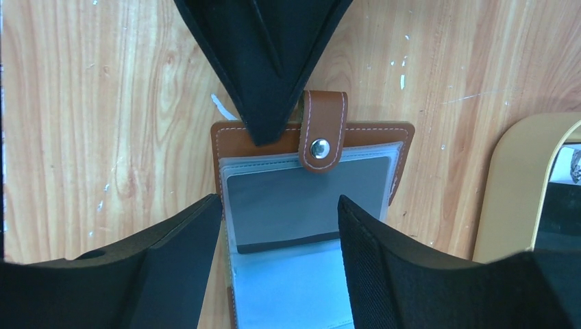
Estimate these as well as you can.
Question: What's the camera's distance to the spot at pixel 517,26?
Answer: 7.7 inches

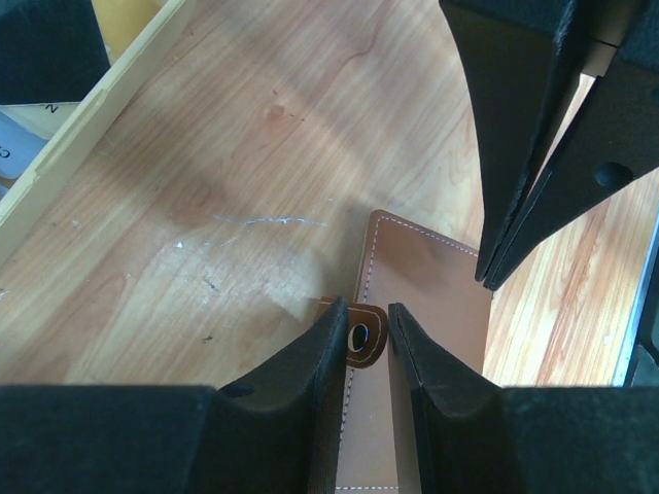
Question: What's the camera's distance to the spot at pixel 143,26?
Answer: 5.7 inches

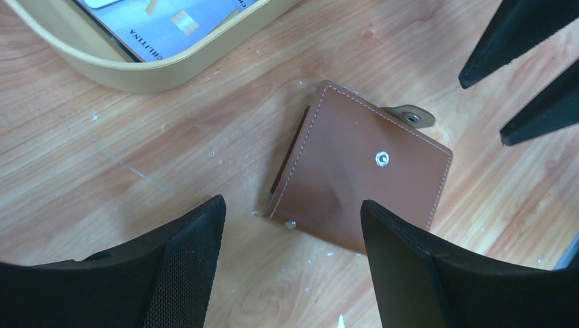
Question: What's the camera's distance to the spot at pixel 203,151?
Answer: 6.2 inches

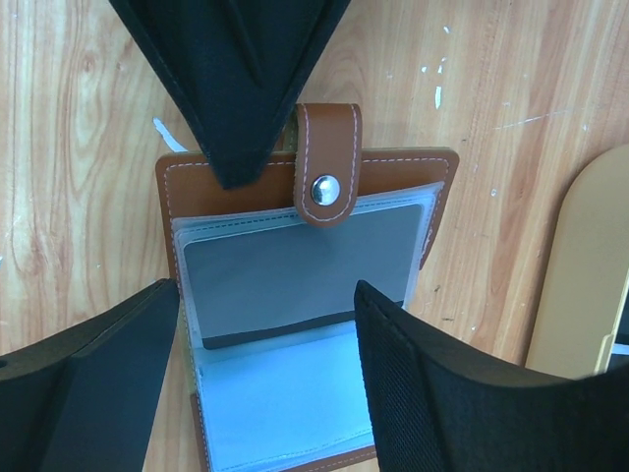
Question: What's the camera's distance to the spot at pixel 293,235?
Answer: 5.7 inches

